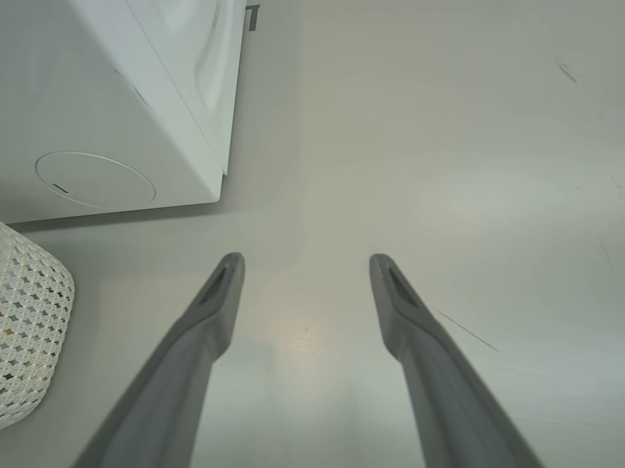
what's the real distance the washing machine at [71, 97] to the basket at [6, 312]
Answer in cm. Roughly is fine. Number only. 20
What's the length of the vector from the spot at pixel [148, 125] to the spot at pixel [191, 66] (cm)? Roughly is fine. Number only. 11
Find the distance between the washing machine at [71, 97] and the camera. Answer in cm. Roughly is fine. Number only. 24
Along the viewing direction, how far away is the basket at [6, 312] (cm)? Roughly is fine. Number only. 26
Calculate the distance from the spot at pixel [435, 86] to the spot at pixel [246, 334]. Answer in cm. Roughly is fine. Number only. 43
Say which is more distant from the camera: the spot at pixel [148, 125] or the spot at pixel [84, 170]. spot at pixel [84, 170]
